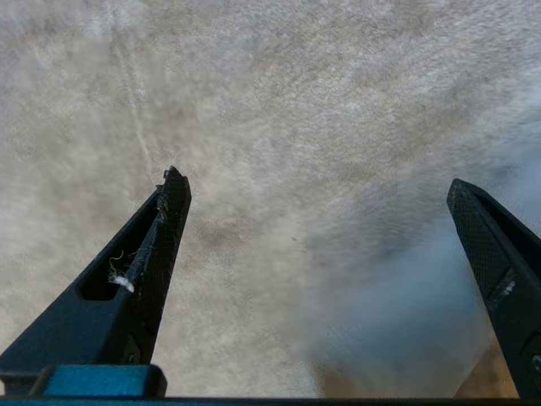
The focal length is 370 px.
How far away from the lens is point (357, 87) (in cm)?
31.9

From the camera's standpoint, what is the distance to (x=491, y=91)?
12.09 inches

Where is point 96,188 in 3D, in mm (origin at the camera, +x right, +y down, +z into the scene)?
(-170, -14, 368)

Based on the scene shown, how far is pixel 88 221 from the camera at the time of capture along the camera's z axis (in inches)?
14.80

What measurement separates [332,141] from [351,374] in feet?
0.798

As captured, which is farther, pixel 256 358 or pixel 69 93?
pixel 256 358

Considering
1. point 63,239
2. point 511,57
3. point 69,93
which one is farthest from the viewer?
point 63,239

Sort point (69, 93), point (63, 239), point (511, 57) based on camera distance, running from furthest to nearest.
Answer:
1. point (63, 239)
2. point (69, 93)
3. point (511, 57)

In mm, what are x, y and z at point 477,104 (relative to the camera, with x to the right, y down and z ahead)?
(182, -87, 311)

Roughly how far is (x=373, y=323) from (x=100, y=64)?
14.20 inches

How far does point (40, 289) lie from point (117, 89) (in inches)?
9.01

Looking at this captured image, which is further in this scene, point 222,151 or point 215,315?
point 215,315

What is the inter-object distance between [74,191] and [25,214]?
0.201ft

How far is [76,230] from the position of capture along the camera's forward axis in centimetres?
38.0

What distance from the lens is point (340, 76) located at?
1.047 ft

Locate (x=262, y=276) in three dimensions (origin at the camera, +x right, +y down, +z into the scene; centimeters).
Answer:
(-0.7, 7.4, 36.6)

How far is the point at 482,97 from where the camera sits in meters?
0.309

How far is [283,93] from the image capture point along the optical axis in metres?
0.327

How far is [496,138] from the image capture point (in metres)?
0.315

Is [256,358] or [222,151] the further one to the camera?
[256,358]

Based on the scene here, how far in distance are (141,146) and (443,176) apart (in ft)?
0.929

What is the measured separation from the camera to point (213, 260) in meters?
0.369

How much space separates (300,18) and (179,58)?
112mm
